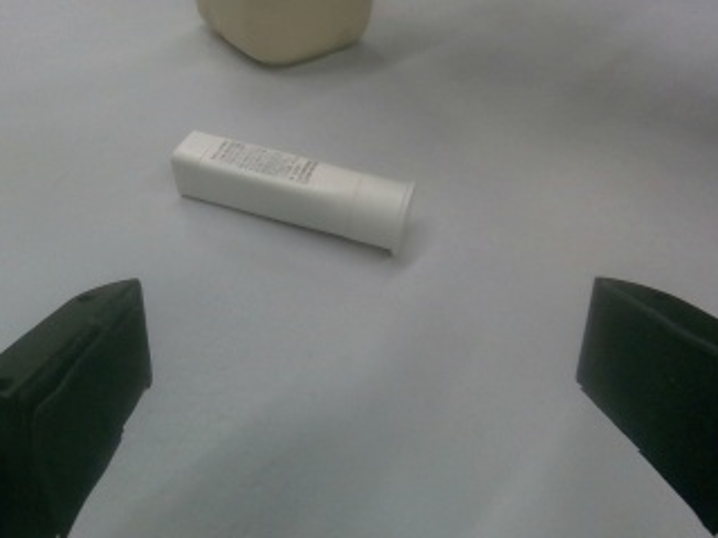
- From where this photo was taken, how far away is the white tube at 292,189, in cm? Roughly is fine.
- Somewhere near 17 centimetres.
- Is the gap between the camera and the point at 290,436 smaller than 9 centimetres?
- no
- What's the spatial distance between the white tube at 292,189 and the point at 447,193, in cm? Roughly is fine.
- My estimate is 7 centimetres.
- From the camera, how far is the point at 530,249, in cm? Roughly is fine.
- Around 19 centimetres.
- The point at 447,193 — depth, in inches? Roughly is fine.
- Around 8 inches.
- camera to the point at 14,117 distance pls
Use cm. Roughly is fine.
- Approximately 20 centimetres.
